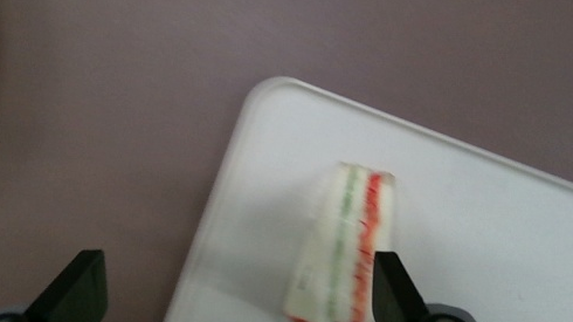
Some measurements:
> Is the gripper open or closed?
The gripper is open.
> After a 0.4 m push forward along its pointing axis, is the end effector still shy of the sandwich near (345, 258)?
No
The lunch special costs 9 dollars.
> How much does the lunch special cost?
9 dollars
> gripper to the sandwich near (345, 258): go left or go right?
right
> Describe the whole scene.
A white, tray-like surface with a rounded corner and a raised rim lies on a plain brown surface. On it is a pale item with green and orange-red stripes, a bit blurry. Two dark gripper fingers show at the bottom of the view.
